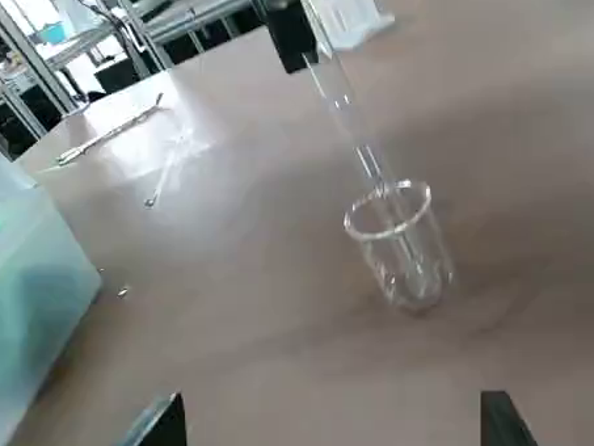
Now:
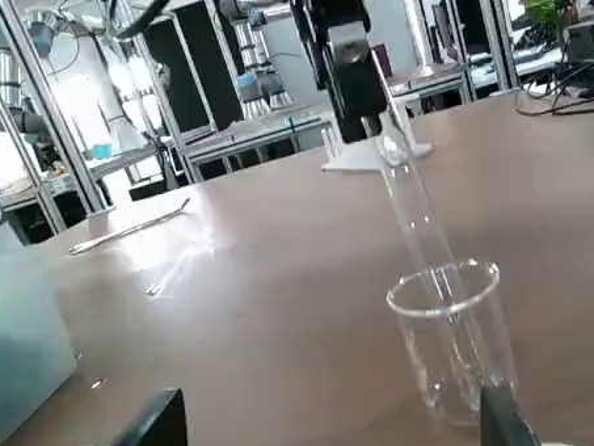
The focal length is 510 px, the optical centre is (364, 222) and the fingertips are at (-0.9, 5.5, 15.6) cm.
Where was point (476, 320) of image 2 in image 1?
[418, 231]
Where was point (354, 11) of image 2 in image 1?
out of view
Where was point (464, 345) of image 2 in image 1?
[411, 250]
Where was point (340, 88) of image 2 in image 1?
[273, 29]
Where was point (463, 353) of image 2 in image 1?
[411, 255]
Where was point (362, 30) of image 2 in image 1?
out of view
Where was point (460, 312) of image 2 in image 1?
[403, 231]
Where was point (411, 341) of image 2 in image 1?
[368, 254]
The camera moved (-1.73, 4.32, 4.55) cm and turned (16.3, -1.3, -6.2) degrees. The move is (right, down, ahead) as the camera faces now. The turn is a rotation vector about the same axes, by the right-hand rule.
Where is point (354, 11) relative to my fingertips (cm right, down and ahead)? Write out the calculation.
Match in image 1: out of view, so can't triangulate
Depth ≈ 26.2 cm
Right of the camera = (x − centre x) × depth / focal length = (354 − 364) × 26.2 / 510 = -0.5 cm
Down from the camera = (y − centre y) × depth / focal length = (11 − 222) × 26.2 / 510 = -10.8 cm
Offset = (right, down, depth) − fingertips = (-0.5, -10.8, 26.2) − (-0.9, 5.5, 15.6) = (0.4, -16.3, 10.6) cm
Is that point where the fingertips would close? no
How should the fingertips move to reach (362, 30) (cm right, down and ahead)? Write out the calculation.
Match in image 1: out of view, so can't triangulate
Depth ≈ 26.3 cm
Right of the camera = (x − centre x) × depth / focal length = (362 − 364) × 26.3 / 510 = -0.1 cm
Down from the camera = (y − centre y) × depth / focal length = (30 − 222) × 26.3 / 510 = -9.9 cm
Offset = (right, down, depth) − fingertips = (-0.1, -9.9, 26.3) − (-0.9, 5.5, 15.6) = (0.8, -15.4, 10.7) cm
Is that point where the fingertips would close? no
